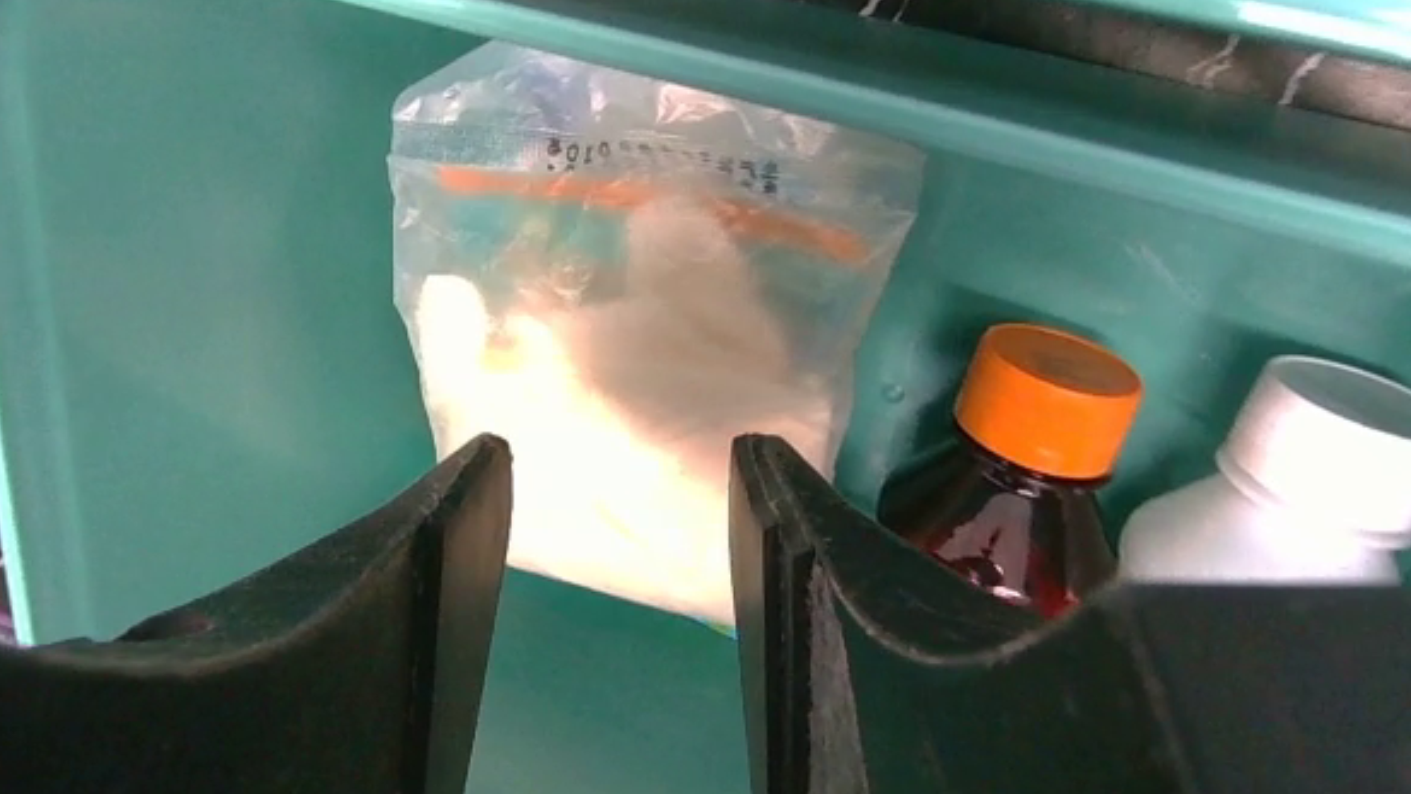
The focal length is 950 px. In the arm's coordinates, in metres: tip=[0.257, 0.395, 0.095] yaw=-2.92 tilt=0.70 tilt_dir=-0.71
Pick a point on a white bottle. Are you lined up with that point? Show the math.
White bottle: at (1325, 486)
Going straight down, the gripper lands at: (687, 394)
Error right in the picture ≈ 0.101 m
Error up in the picture ≈ -0.001 m
Picture right, in the arm's axes = (cos(yaw), sin(yaw)) = (cos(-2.92), sin(-2.92)) = (-0.976, -0.220)
Picture up, in the arm's axes = (-sin(yaw), cos(yaw)) = (0.220, -0.976)
Move = error right × picture right + error up × picture up = 0.101 × (-0.976, -0.220) + (-0.001) × (0.220, -0.976) = (-0.099, -0.021) m
Target = tip + move = (0.257, 0.395) + (-0.099, -0.021) = (0.158, 0.374) m
Length of the move = √((-0.099)² + (-0.021)²) = 0.101 m
Lined up (within 0.02 m)? 0.101 ≥ 0.02, so no
